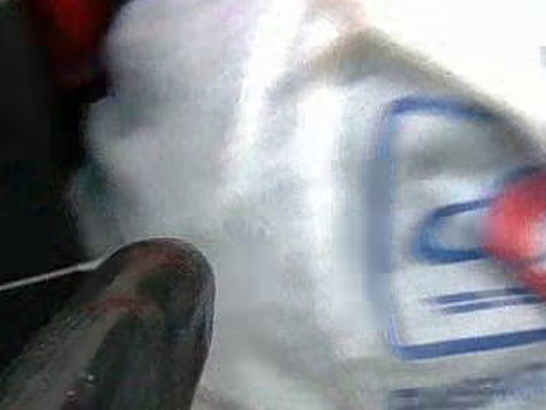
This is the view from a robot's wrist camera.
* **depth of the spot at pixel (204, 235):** 0.267 metres.
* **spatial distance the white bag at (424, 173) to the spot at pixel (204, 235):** 0.083 metres.
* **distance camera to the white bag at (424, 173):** 0.264 metres.
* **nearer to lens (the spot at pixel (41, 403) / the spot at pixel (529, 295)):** The spot at pixel (41, 403).
